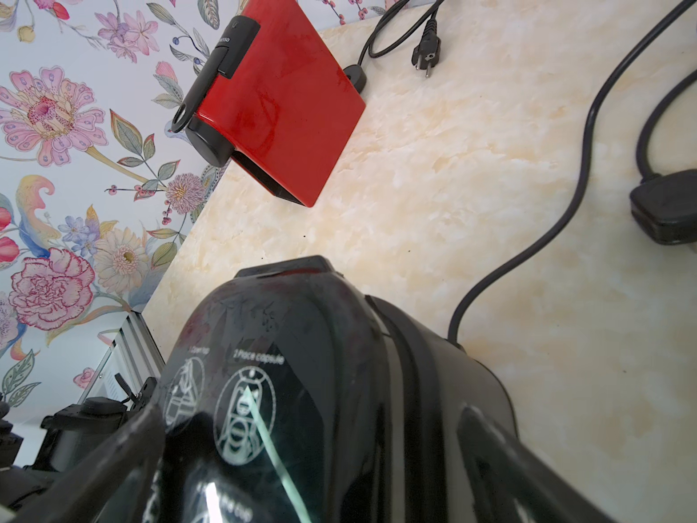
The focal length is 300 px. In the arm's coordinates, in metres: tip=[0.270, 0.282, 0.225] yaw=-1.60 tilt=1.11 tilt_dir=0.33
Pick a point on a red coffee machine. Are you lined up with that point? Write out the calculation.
Red coffee machine: pixel (272, 106)
Where the gripper would land, going straight down: (313, 426)
Gap right in the picture ≈ -0.119 m
Gap up in the picture ≈ 0.340 m
Picture right, in the arm's axes = (cos(yaw), sin(yaw)) = (cos(-1.60), sin(-1.60)) = (-0.029, -1.000)
Picture up, in the arm's axes = (-sin(yaw), cos(yaw)) = (1.000, -0.029)
Move = gap right × picture right + gap up × picture up = -0.119 × (-0.029, -1.000) + 0.340 × (1.000, -0.029) = (0.343, 0.109) m
New position = tip + move = (0.270, 0.282) + (0.343, 0.109) = (0.613, 0.391) m
Distance to move = √(0.343² + 0.109²) = 0.360 m
Lined up (within 0.02 m)? 0.360 ≥ 0.02, so no
